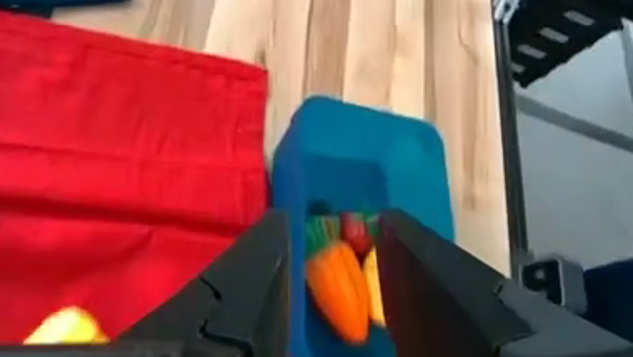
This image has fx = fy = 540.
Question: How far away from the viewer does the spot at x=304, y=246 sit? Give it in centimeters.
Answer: about 36 cm

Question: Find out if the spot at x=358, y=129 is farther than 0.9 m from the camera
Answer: no

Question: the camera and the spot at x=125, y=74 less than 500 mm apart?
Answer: yes

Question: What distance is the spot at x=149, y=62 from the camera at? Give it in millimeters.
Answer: about 423 mm

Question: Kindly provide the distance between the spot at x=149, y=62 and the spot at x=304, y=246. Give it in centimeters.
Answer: about 20 cm

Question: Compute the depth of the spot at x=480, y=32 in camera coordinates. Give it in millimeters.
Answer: about 621 mm

